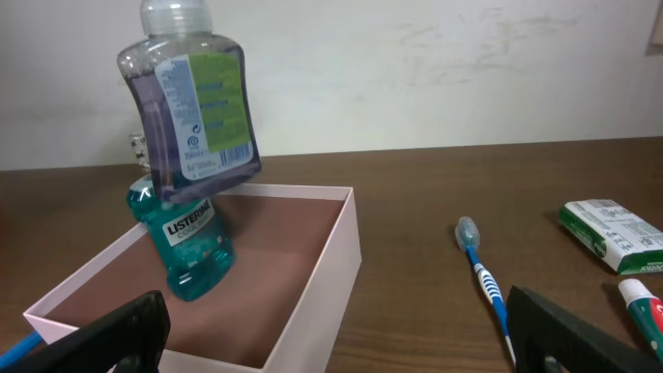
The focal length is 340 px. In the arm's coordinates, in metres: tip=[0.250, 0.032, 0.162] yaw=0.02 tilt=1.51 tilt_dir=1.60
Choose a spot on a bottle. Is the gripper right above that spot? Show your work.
Bottle: pixel (180, 66)
Spot straight below the gripper: below the image
Gap right in the image ≈ -0.087 m
Gap up in the image ≈ 0.152 m
Image right, in the arm's axes = (cos(yaw), sin(yaw)) = (cos(0.02), sin(0.02)) = (1.000, 0.020)
Image up, in the arm's axes = (-sin(yaw), cos(yaw)) = (-0.020, 1.000)
Move = gap right × image right + gap up × image up = -0.087 × (1.000, 0.020) + 0.152 × (-0.020, 1.000) = (-0.090, 0.150) m
Target = tip + move = (0.250, 0.032) + (-0.090, 0.150) = (0.160, 0.182) m
Length of the move = √((-0.090)² + 0.150²) = 0.175 m
Lined up (within 0.02 m)? 0.175 ≥ 0.02, so no
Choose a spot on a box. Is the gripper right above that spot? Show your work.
Box: pixel (617, 236)
Spot straight below the gripper: below the image
Gap right in the image ≈ 0.249 m
Gap up in the image ≈ 0.183 m
Image right, in the arm's axes = (cos(yaw), sin(yaw)) = (cos(0.02), sin(0.02)) = (1.000, 0.020)
Image up, in the arm's axes = (-sin(yaw), cos(yaw)) = (-0.020, 1.000)
Move = gap right × image right + gap up × image up = 0.249 × (1.000, 0.020) + 0.183 × (-0.020, 1.000) = (0.245, 0.188) m
Target = tip + move = (0.250, 0.032) + (0.245, 0.188) = (0.495, 0.220) m
Length of the move = √(0.245² + 0.188²) = 0.309 m
Lined up (within 0.02 m)? 0.309 ≥ 0.02, so no
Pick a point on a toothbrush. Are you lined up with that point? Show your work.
Toothbrush: pixel (466, 228)
Spot straight below the gripper: below the image
Gap right in the image ≈ 0.128 m
Gap up in the image ≈ 0.228 m
Image right, in the arm's axes = (cos(yaw), sin(yaw)) = (cos(0.02), sin(0.02)) = (1.000, 0.020)
Image up, in the arm's axes = (-sin(yaw), cos(yaw)) = (-0.020, 1.000)
Move = gap right × image right + gap up × image up = 0.128 × (1.000, 0.020) + 0.228 × (-0.020, 1.000) = (0.123, 0.231) m
Target = tip + move = (0.250, 0.032) + (0.123, 0.231) = (0.373, 0.263) m
Length of the move = √(0.123² + 0.231²) = 0.262 m
Lined up (within 0.02 m)? 0.262 ≥ 0.02, so no
